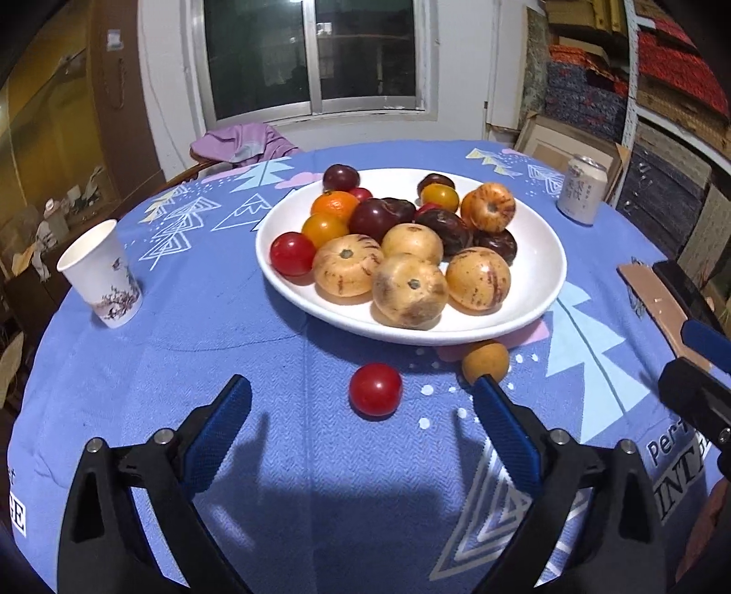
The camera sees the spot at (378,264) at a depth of 17 cm.
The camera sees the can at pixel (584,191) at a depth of 26 cm.
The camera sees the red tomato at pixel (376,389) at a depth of 13 cm.
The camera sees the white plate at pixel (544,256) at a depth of 20 cm.
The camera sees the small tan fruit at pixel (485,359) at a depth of 13 cm.
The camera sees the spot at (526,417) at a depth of 7 cm.
